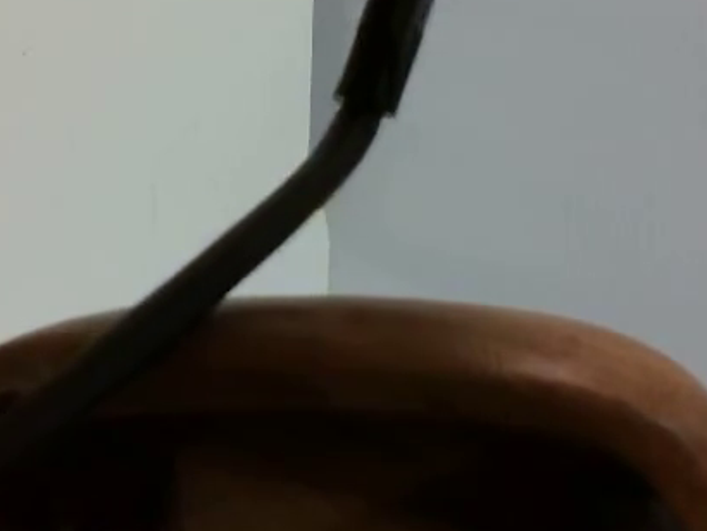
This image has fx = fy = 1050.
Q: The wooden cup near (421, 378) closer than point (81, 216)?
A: Yes
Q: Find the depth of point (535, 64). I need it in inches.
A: 22 inches
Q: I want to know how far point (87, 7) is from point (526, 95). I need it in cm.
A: 25 centimetres
